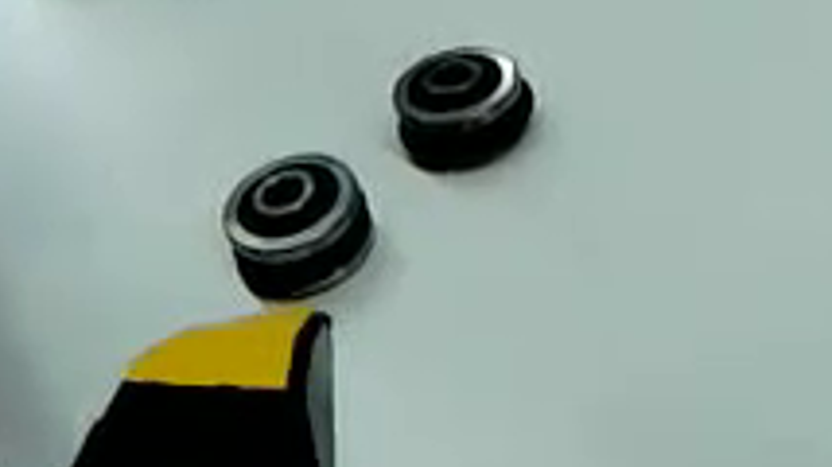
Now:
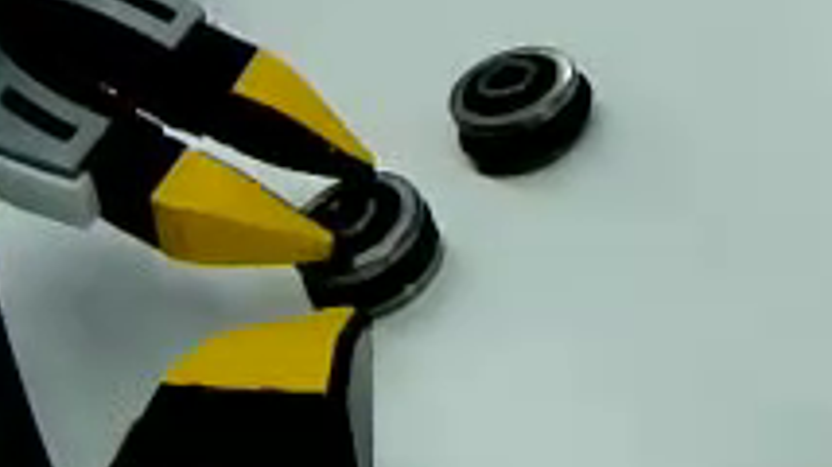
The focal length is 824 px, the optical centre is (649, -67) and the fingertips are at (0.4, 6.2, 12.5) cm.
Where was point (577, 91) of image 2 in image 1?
[519, 96]
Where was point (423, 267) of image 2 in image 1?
[354, 252]
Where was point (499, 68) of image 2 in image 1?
[444, 65]
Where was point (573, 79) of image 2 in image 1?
[516, 85]
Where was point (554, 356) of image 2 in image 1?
[483, 354]
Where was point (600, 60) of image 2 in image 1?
[544, 65]
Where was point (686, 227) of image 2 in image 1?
[618, 240]
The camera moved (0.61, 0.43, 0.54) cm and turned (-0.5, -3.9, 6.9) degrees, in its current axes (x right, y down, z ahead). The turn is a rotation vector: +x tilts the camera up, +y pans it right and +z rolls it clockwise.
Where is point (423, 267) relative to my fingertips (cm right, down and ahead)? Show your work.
In image 1: (354, 252)
Lens distortion: too large to triangulate
Depth by eye ≈ 20.0 cm
Right of the camera ≈ -6.0 cm
Down from the camera ≈ 8.9 cm
Offset = (right, down, depth) - fingertips = (-6.0, 8.9, 20.0) - (0.4, 6.2, 12.5) = (-6.4, 2.7, 7.5) cm
Between the fingers? no
